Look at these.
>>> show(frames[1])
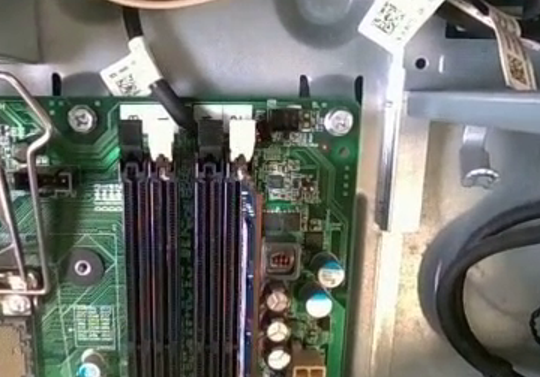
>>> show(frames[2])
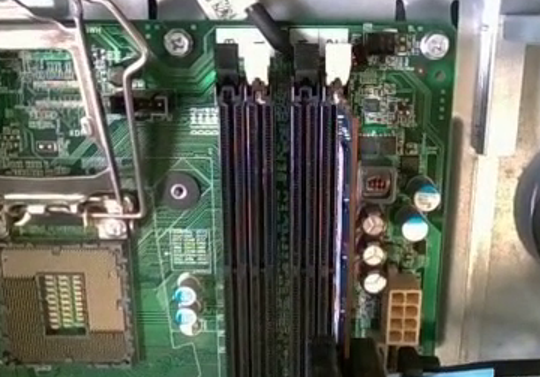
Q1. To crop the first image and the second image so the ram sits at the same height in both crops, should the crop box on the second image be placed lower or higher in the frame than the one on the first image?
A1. Higher.

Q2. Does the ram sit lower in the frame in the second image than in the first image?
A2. No.

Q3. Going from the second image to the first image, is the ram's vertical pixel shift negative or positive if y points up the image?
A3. Negative.

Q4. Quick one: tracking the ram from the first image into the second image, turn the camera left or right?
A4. Right.

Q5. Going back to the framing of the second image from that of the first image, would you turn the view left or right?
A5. Left.

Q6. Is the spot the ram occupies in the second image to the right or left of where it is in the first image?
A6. Right.

